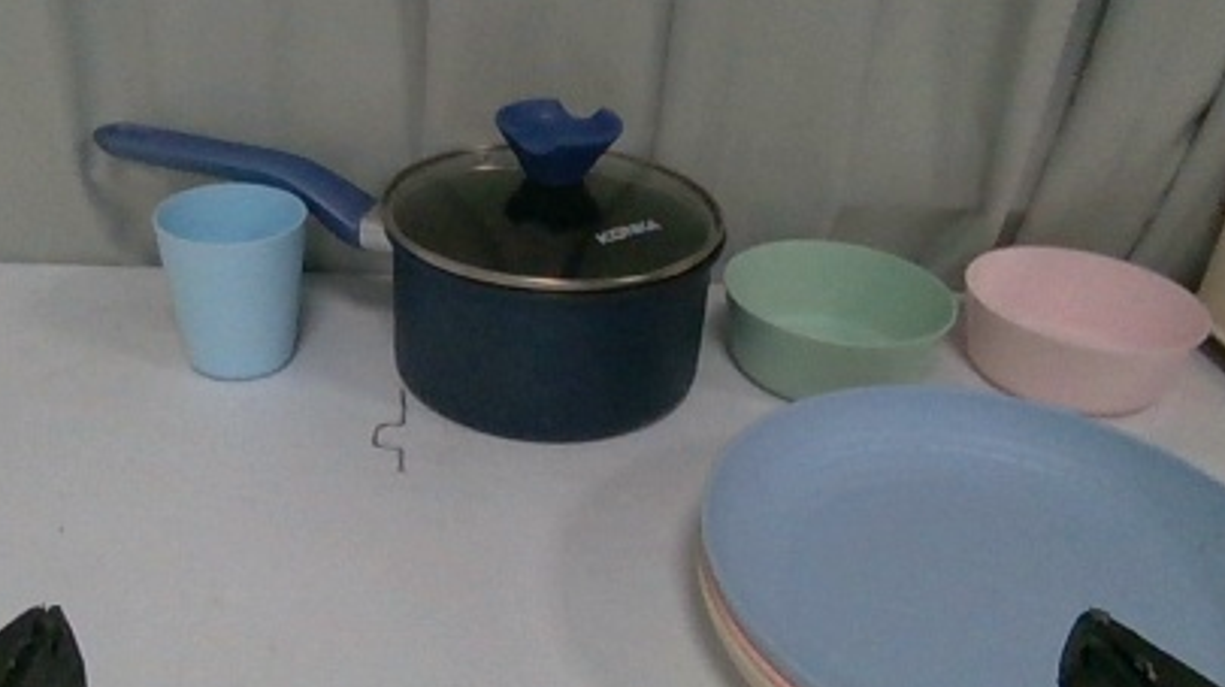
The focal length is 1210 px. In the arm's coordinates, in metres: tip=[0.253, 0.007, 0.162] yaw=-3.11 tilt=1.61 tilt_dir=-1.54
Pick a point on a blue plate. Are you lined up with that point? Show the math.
Blue plate: at (908, 543)
Where the gripper would land if lowered vertically: below the image
Gap right in the image: about 0.200 m
Gap up in the image: about 0.333 m
Image right, in the arm's axes = (cos(yaw), sin(yaw)) = (cos(-3.11), sin(-3.11)) = (-1.000, -0.032)
Image up, in the arm's axes = (-sin(yaw), cos(yaw)) = (0.032, -1.000)
Move = gap right * image right + gap up * image up = 0.200 * (-1.000, -0.032) + 0.333 * (0.032, -1.000) = (-0.189, -0.339) m
Goal = tip + move = (0.253, 0.007) + (-0.189, -0.339) = (0.064, -0.332) m
Distance to move = sqrt((-0.189)^2 + (-0.339)^2) = 0.388 m
Lined up (within 0.02 m)? 0.388 >= 0.02, so no
